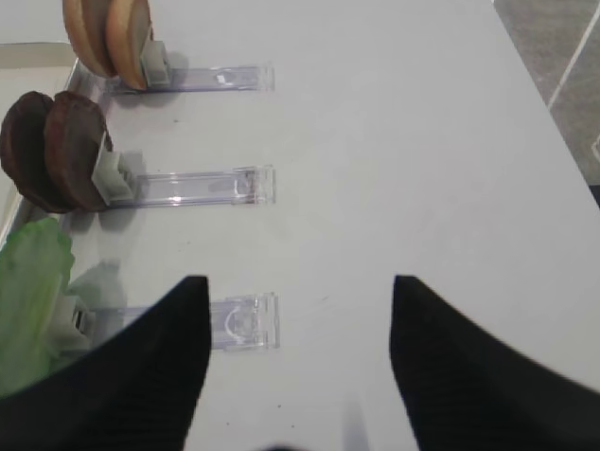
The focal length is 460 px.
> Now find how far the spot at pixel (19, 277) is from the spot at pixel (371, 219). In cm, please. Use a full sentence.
The distance separating the spot at pixel (371, 219) and the spot at pixel (19, 277) is roughly 23.9 cm.
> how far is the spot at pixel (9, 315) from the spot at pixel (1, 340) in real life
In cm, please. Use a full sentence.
Between the spot at pixel (1, 340) and the spot at pixel (9, 315), the distance is 1.3 cm.
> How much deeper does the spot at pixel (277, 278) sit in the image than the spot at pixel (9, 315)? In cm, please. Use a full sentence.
Behind the spot at pixel (9, 315), at a greater camera distance, sits the spot at pixel (277, 278), by 10.5 cm.
